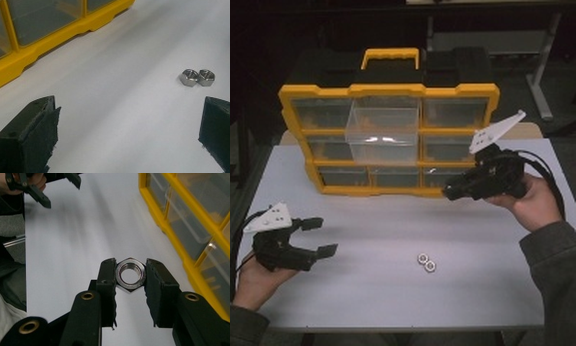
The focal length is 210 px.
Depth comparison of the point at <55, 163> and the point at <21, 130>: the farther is the point at <55, 163>.
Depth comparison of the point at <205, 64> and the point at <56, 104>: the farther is the point at <205, 64>.
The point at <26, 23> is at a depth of 24.6 cm.
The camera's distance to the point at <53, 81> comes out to 26.3 cm.
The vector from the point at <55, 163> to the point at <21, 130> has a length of 13.8 cm.
